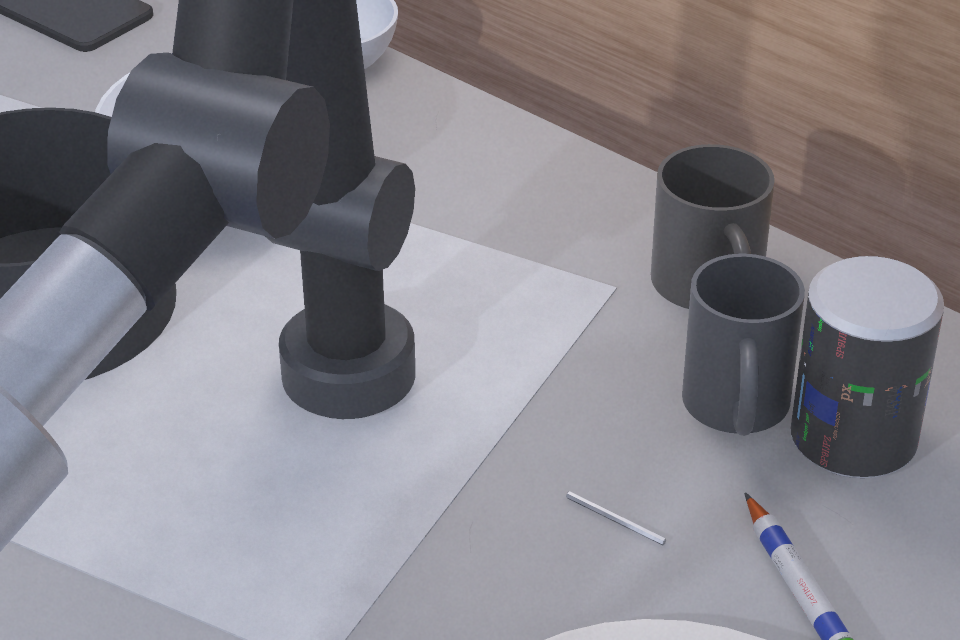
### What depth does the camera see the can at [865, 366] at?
104.4 centimeters

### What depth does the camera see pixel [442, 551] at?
105.6 centimeters

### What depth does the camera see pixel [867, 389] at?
105.4 centimeters

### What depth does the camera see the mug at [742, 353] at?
107.5 centimeters

